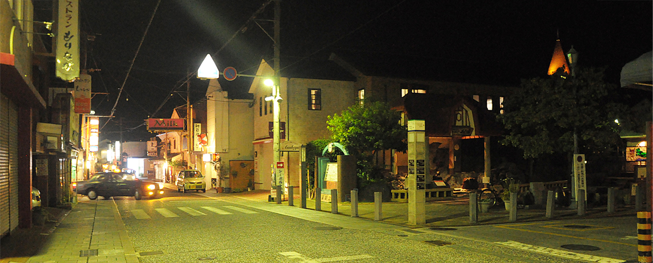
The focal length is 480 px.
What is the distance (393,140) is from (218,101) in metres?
17.9

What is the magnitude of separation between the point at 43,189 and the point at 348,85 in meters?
18.6

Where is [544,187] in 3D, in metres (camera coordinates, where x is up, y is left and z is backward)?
(-2.22, -8.56, -19.02)

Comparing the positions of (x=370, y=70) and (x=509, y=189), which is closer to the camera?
(x=509, y=189)

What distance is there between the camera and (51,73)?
67.1ft

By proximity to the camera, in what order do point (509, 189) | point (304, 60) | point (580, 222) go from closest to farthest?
point (580, 222) → point (509, 189) → point (304, 60)

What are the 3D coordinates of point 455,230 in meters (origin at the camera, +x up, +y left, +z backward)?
(-2.59, -3.37, -12.64)

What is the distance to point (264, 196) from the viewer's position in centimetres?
2838

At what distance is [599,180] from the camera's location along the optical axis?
26.2 metres

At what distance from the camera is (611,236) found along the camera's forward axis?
11.2 m

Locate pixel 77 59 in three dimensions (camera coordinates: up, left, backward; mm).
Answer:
(2109, 7327, -14250)

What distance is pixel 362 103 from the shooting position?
88.2 ft

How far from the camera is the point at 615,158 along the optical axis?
103 feet

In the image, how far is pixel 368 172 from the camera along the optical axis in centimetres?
2386

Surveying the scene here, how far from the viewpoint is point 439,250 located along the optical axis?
31.7ft

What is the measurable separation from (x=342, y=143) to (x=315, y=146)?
134 inches

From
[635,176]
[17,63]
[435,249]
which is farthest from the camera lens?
[635,176]

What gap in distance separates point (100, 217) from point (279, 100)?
935 cm

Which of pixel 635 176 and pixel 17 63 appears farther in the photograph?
pixel 635 176

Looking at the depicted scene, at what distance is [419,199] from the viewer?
13992mm

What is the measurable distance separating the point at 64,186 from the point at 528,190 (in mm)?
20114

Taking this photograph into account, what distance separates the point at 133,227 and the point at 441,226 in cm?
868
